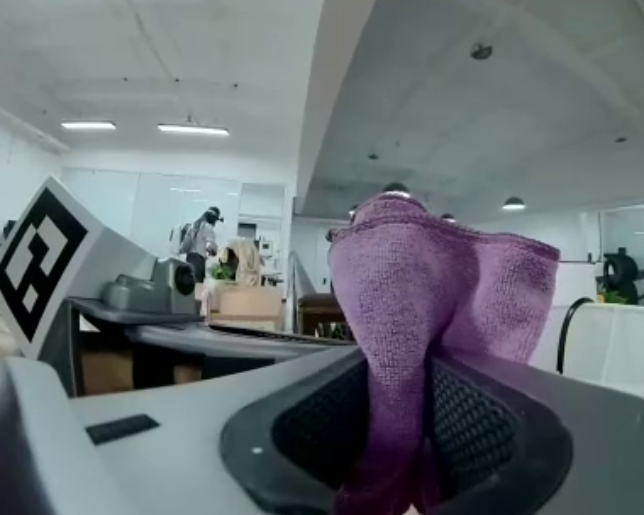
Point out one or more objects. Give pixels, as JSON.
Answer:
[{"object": "cloth", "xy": [426, 283]}]

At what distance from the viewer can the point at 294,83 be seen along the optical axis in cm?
377.4

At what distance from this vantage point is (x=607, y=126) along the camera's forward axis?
7.870 ft

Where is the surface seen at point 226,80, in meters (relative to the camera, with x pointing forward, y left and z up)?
(3.831, 1.802, 2.905)

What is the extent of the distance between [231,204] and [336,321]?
532.2cm

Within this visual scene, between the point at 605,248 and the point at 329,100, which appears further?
the point at 605,248

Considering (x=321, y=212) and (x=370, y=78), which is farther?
(x=321, y=212)

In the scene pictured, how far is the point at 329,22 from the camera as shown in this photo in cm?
91.7

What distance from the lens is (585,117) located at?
8.179 ft

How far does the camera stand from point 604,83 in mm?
1633

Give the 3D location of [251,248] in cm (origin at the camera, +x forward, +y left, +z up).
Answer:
(329.5, 88.1, 10.7)

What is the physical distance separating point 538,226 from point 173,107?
9442mm

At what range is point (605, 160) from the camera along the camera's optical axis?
3.056m

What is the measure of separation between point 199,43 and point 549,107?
5622mm

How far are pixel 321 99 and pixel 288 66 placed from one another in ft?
8.257

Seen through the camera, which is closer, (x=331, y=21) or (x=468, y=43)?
(x=331, y=21)

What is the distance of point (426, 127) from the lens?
168.68 inches

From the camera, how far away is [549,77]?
203.8cm
